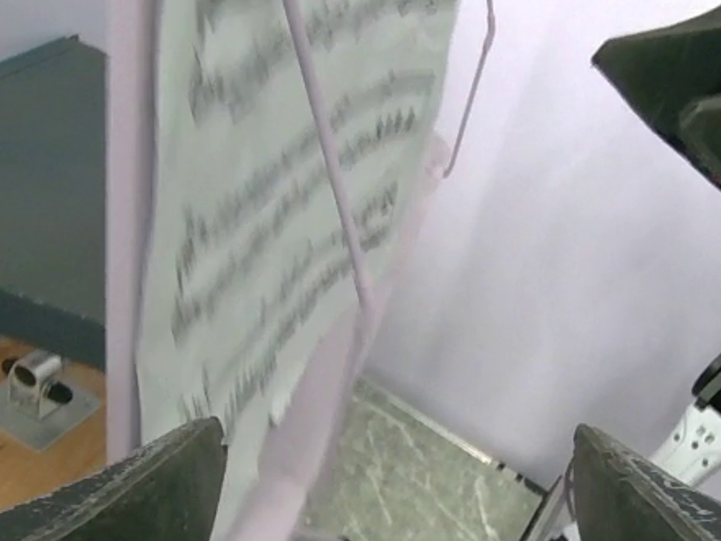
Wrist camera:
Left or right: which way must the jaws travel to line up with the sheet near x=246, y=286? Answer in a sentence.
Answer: Horizontally, the sheet near x=246, y=286 is offset from the gripper to the left.
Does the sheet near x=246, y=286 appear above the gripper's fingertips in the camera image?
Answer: Yes.
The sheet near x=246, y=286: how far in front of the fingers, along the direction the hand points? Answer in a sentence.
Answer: To be level with the sheet near x=246, y=286, the gripper must still advance 5.3 centimetres.
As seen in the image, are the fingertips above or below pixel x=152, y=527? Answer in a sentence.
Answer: In the image, the fingertips are above pixel x=152, y=527.
